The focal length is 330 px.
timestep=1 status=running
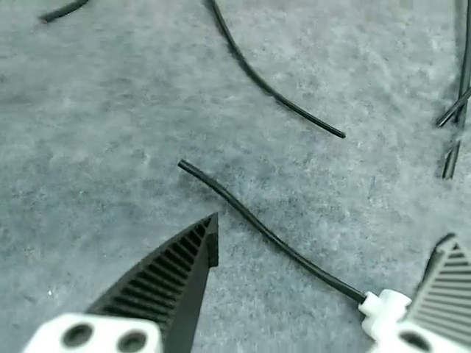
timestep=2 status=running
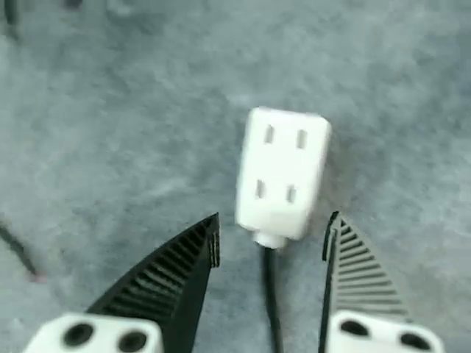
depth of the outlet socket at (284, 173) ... 12.5 centimetres
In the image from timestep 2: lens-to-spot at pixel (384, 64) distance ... 12.9 centimetres
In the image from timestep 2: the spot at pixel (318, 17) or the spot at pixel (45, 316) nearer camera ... The spot at pixel (318, 17)
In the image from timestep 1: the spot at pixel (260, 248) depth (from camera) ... 19.4 centimetres
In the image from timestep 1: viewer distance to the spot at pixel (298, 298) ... 18.9 centimetres
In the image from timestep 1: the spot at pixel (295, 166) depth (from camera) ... 20.2 centimetres
